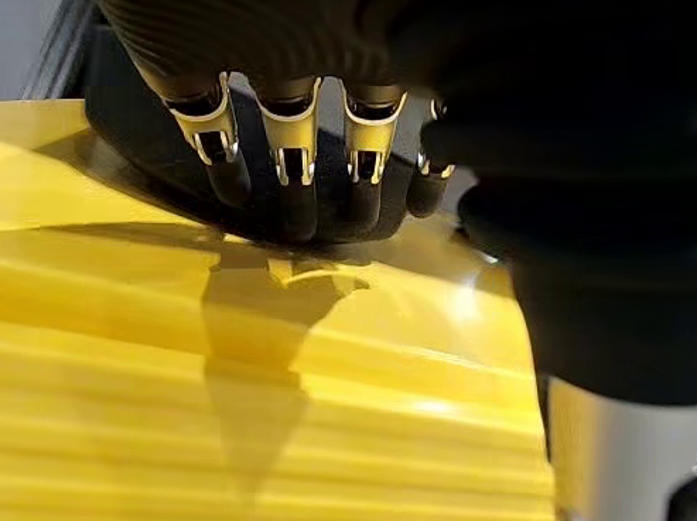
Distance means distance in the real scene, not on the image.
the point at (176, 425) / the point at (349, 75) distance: 74 mm.
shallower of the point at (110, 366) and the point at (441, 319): The point at (110, 366).
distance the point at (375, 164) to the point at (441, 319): 59 mm.
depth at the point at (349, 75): 89 mm.
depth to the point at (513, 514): 115 mm.
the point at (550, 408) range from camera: 68 mm.
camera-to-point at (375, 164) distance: 161 mm.
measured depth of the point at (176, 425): 80 mm.
